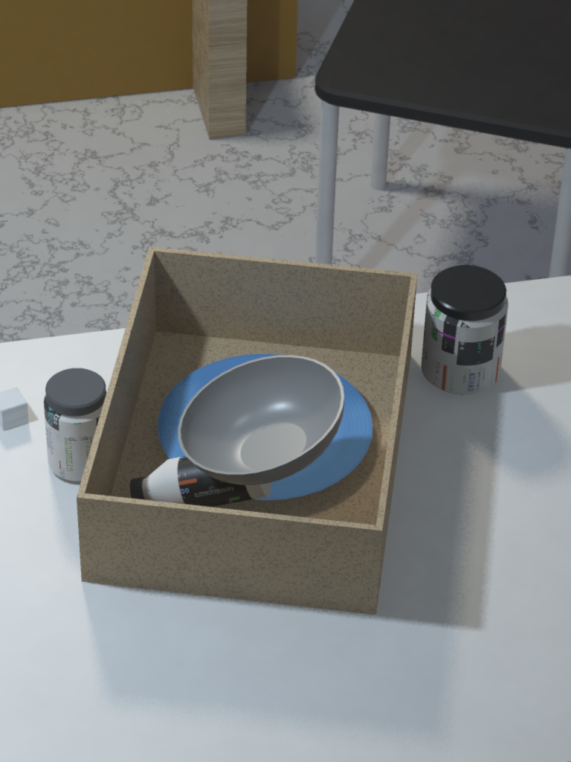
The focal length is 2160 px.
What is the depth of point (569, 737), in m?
2.050
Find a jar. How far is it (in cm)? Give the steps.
Position in the image: (465, 330)
Edges: (457, 394), (471, 265)
Apparent size = sqrt((471 - 457)^2 + (394 - 265)^2) = 130 px
Actual size ≈ 14.4 cm
Depth = focal length * actual size / apparent size = 2160 * 14.4 / 130 = 239.3 cm
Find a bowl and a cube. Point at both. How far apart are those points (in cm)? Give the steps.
Bowl: at (262, 420), depth ≈ 223.2 cm
Cube: at (13, 408), depth ≈ 233.6 cm
Difference across the image ≈ 27.2 cm
Depth difference = 233.6 - 223.2 = 10.4 cm
Total distance = sqrt(difference across the image^2 + depth difference^2) = sqrt(27.2^2 + 10.4^2) = 29.1 cm
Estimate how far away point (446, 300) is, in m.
2.340
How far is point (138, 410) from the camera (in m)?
2.375
